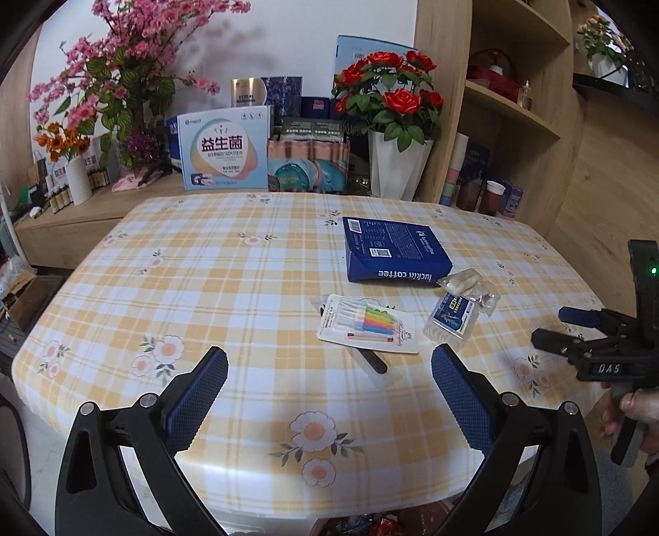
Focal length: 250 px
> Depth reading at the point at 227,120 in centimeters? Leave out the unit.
53.9
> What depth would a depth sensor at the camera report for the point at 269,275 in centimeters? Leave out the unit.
33.8
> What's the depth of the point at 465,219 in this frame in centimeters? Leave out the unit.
57.7
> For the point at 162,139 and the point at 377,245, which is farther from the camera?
point at 162,139
